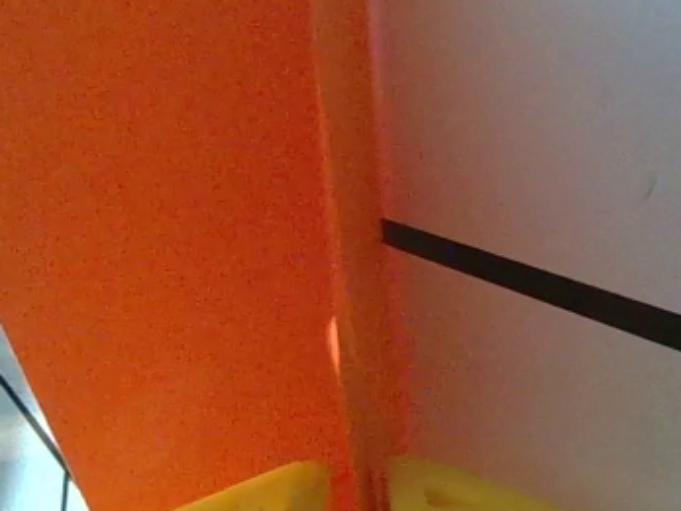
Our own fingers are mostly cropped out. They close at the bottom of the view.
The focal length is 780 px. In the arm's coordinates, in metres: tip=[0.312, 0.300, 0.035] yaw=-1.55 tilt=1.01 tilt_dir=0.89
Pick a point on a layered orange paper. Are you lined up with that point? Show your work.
Layered orange paper: at (116, 34)
Going straight down, the gripper lands at: (481, 473)
Error right in the picture ≈ -0.033 m
Error up in the picture ≈ 0.064 m
Picture right, in the arm's axes = (cos(yaw), sin(yaw)) = (cos(-1.55), sin(-1.55)) = (0.021, -1.000)
Picture up, in the arm's axes = (-sin(yaw), cos(yaw)) = (1.000, 0.021)
Move = error right × picture right + error up × picture up = -0.033 × (0.021, -1.000) + 0.064 × (1.000, 0.021) = (0.063, 0.034) m
New position = tip + move = (0.312, 0.300) + (0.063, 0.034) = (0.375, 0.334) m
Length of the move = √(0.063² + 0.034²) = 0.072 m
Lined up (within 0.02 m)? 0.072 ≥ 0.02, so no
